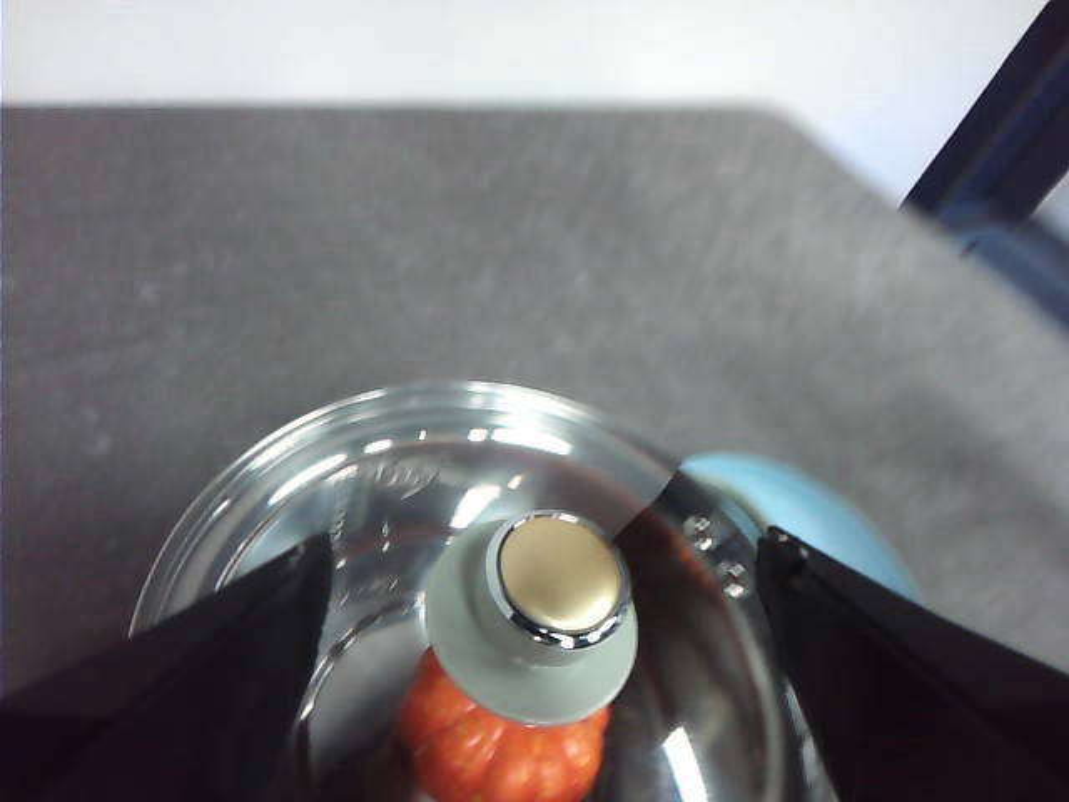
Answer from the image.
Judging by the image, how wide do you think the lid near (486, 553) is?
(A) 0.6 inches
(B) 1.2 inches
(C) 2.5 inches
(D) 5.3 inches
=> (C)
